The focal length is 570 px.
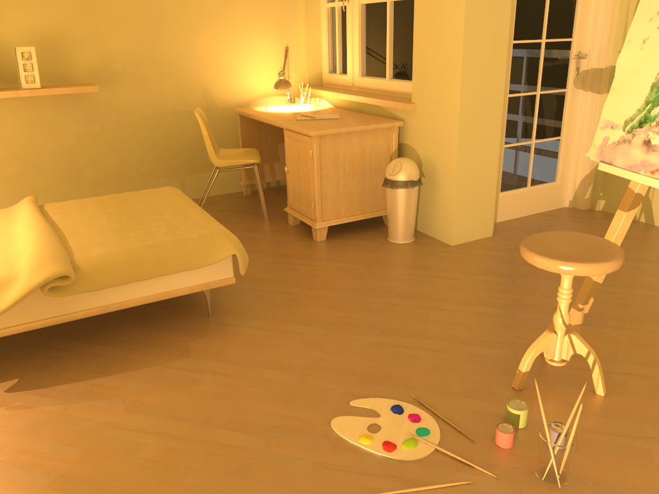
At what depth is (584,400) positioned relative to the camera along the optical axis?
6.85ft

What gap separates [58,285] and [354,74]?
2.94m

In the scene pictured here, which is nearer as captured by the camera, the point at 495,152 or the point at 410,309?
the point at 410,309

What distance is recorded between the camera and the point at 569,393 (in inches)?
83.7

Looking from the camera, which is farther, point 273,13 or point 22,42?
point 273,13

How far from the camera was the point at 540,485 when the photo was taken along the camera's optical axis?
1705mm

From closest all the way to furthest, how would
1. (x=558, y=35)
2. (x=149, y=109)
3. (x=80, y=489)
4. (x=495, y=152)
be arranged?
(x=80, y=489)
(x=495, y=152)
(x=558, y=35)
(x=149, y=109)

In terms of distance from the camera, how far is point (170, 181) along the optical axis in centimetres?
463

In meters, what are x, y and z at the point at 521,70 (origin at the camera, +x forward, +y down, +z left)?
(3.71, -1.15, -1.25)

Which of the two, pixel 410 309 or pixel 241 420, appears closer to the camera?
pixel 241 420

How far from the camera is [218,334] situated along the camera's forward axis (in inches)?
103

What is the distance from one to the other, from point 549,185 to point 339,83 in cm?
183

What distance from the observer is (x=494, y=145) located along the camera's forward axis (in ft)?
11.5

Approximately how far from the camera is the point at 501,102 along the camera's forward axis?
3.44m

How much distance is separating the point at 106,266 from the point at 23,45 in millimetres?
2381

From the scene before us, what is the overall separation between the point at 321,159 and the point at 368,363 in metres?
1.61

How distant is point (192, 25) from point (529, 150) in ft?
8.76

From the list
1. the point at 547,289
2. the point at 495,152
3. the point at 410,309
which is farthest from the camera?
the point at 495,152

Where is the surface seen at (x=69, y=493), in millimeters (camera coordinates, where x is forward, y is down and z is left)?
(1724, 743, 786)

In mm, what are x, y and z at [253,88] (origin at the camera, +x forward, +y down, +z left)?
(4734, -1316, 627)

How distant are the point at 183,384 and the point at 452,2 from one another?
2472 mm

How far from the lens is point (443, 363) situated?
2.34m

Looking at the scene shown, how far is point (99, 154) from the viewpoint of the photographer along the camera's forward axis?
14.1ft
